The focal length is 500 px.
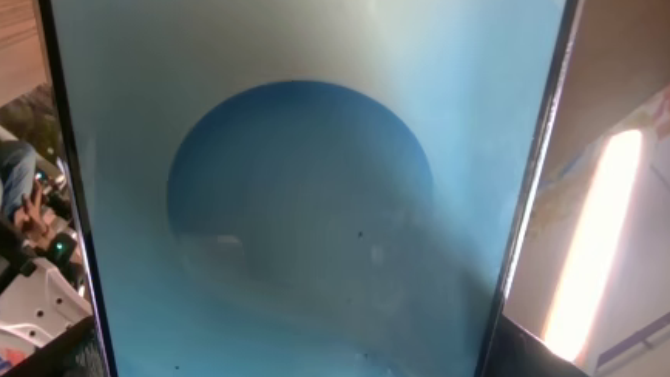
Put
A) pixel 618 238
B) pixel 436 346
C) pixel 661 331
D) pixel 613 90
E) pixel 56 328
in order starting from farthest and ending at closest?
pixel 618 238 > pixel 661 331 > pixel 613 90 > pixel 56 328 > pixel 436 346

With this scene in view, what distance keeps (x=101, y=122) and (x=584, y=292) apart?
2.565m

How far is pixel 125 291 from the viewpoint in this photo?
0.257 ft

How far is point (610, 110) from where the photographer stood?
2.974 feet

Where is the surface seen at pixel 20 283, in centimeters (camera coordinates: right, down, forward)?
(-28.0, 8.5, 42.6)

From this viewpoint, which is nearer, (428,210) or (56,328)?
(428,210)

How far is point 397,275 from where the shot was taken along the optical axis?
3.17 inches

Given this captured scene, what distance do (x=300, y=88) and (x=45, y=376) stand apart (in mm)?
54

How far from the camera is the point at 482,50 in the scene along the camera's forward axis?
0.222 ft

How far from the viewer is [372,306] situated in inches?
3.25

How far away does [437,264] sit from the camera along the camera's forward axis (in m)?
0.080

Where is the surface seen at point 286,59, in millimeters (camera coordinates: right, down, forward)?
(-7, -17, 66)

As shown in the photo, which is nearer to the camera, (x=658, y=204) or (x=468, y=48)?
(x=468, y=48)

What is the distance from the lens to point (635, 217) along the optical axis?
251.2 cm

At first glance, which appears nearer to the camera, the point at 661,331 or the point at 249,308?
the point at 249,308

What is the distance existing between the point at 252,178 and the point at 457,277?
36 millimetres

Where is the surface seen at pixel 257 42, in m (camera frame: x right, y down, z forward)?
(-0.010, -0.019, 0.064)

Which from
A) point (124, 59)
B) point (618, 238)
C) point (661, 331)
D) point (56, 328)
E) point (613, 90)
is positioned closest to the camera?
point (124, 59)

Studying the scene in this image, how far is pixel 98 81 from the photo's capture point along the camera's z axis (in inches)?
2.53

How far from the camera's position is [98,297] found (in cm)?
7.8

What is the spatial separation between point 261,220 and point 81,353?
0.120ft

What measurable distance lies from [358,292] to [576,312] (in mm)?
2534

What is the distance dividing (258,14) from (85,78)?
25mm
